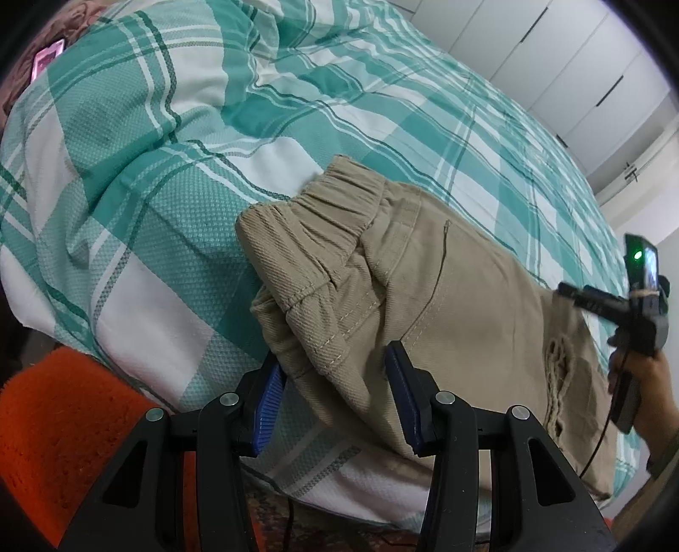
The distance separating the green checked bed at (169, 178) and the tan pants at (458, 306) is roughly 19 cm.
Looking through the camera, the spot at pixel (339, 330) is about 10 cm away.
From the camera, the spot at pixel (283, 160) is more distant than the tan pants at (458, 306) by 4 cm.
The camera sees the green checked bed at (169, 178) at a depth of 12 cm.
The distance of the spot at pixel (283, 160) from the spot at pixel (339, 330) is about 14 cm.
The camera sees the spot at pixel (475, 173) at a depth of 31 cm.
